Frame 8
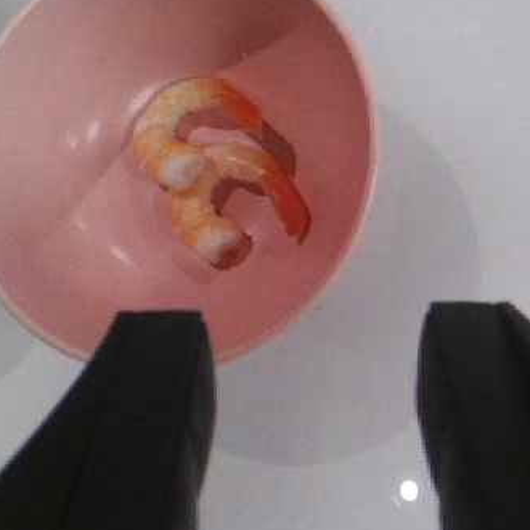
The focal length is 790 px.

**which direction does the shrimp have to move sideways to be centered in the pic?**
right

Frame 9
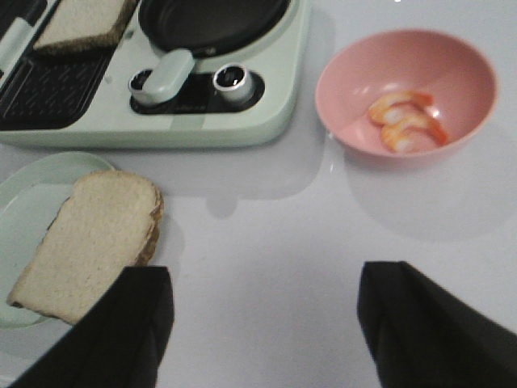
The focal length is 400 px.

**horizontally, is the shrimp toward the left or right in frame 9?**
right

